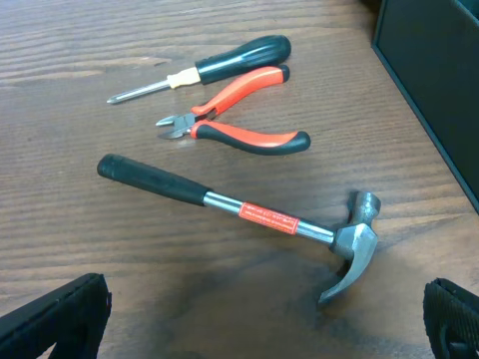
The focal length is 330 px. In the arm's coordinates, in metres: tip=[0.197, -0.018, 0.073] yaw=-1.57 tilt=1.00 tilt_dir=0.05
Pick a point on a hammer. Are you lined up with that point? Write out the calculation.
Hammer: at (350, 240)
Spot straight below the gripper: (278, 327)
Offset right in the picture ≈ 0.040 m
Offset up in the picture ≈ 0.041 m
Picture right, in the arm's axes = (cos(yaw), sin(yaw)) = (cos(-1.57), sin(-1.57)) = (0.001, -1.000)
Picture up, in the arm's axes = (-sin(yaw), cos(yaw)) = (1.000, 0.001)
Move = offset right * picture right + offset up * picture up = 0.040 * (0.001, -1.000) + 0.041 * (1.000, 0.001) = (0.041, -0.040) m
New position = tip + move = (0.197, -0.018) + (0.041, -0.040) = (0.238, -0.058) m
Distance to move = sqrt(0.041^2 + (-0.040)^2) = 0.057 m
Lined up (within 0.02 m)? 0.057 >= 0.02, so no
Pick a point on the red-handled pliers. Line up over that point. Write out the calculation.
Red-handled pliers: at (259, 144)
Spot straight below the gripper: (278, 327)
Offset right in the picture ≈ -0.011 m
Offset up in the picture ≈ 0.109 m
Picture right, in the arm's axes = (cos(yaw), sin(yaw)) = (cos(-1.57), sin(-1.57)) = (0.001, -1.000)
Picture up, in the arm's axes = (-sin(yaw), cos(yaw)) = (1.000, 0.001)
Move = offset right * picture right + offset up * picture up = -0.011 * (0.001, -1.000) + 0.109 * (1.000, 0.001) = (0.109, 0.011) m
New position = tip + move = (0.197, -0.018) + (0.109, 0.011) = (0.306, -0.007) m
Distance to move = sqrt(0.109^2 + 0.011^2) = 0.110 m
Lined up before moving (within 0.02 m)? 0.110 >= 0.02, so no
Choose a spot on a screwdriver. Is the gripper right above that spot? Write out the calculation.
Screwdriver: at (263, 51)
Spot straight below the gripper: (278, 327)
Offset right in the picture ≈ -0.009 m
Offset up in the picture ≈ 0.194 m
Picture right, in the arm's axes = (cos(yaw), sin(yaw)) = (cos(-1.57), sin(-1.57)) = (0.001, -1.000)
Picture up, in the arm's axes = (-sin(yaw), cos(yaw)) = (1.000, 0.001)
Move = offset right * picture right + offset up * picture up = -0.009 * (0.001, -1.000) + 0.194 * (1.000, 0.001) = (0.194, 0.009) m
New position = tip + move = (0.197, -0.018) + (0.194, 0.009) = (0.391, -0.009) m
Distance to move = sqrt(0.194^2 + 0.009^2) = 0.194 m
Lined up (within 0.02 m)? 0.194 >= 0.02, so no
